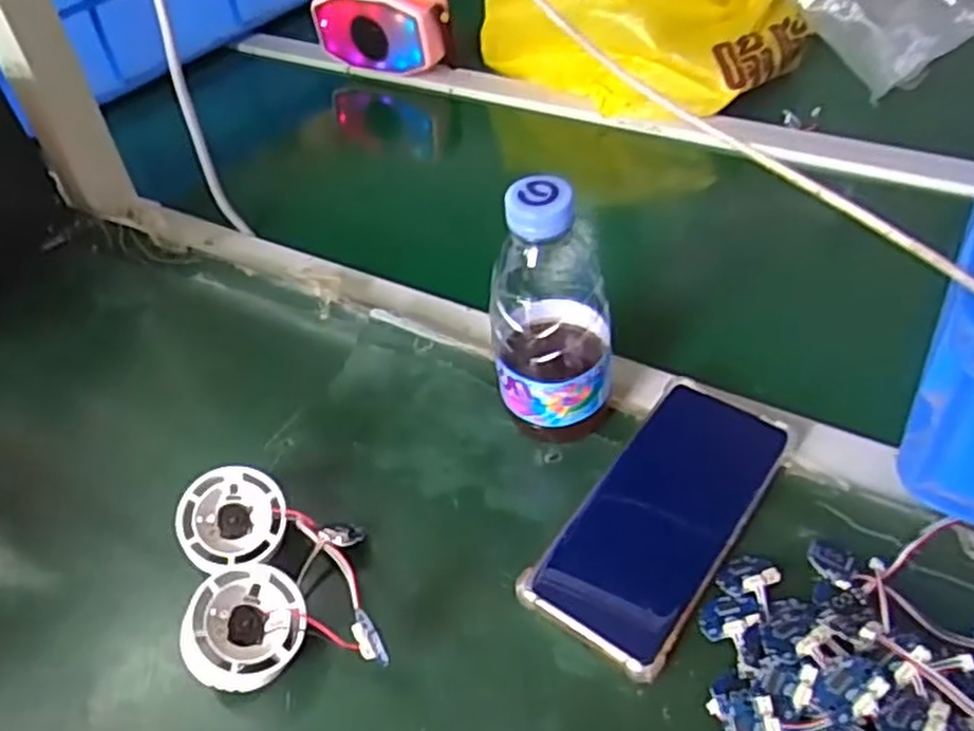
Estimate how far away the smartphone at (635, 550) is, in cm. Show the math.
Opposite edges: (738, 407), (581, 638)
Actual span parallel to the image plane ≈ 14.9 cm
Span in pixels = sqrt((738 - 581)^2 + (638 - 407)^2) = 279 px
Focal length ≈ 770 px
Depth = focal length * actual span / span in pixels = 770 * 14.9 / 279 = 41.1 cm
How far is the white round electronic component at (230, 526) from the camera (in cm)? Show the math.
Opposite edges: (174, 520), (287, 520)
Actual span parallel to the image plane ≈ 6.0 cm
Span in pixels = 287 - 174 = 113 px
Depth = focal length * actual span / span in pixels = 770 * 6.0 / 113 = 40.9 cm
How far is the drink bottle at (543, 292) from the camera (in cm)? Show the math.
Opposite edges: (550, 174), (550, 442)
Actual span parallel to the image plane ≈ 14.5 cm
Span in pixels = 442 - 174 = 268 px
Depth = focal length * actual span / span in pixels = 770 * 14.5 / 268 = 41.7 cm
